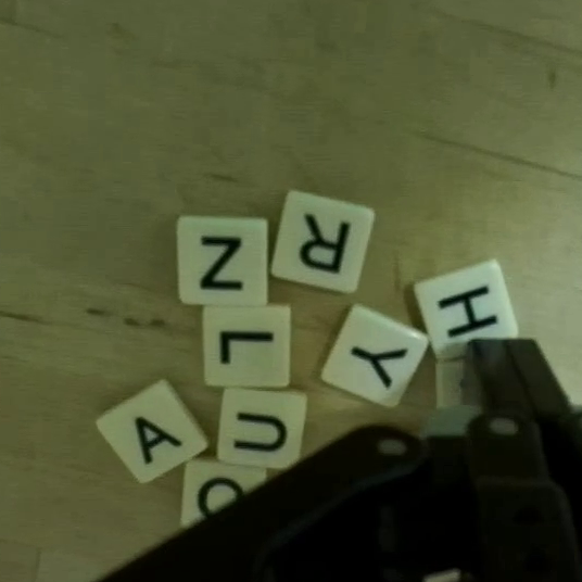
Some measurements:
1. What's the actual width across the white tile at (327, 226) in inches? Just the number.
0.7
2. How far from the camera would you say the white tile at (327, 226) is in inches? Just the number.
6.5
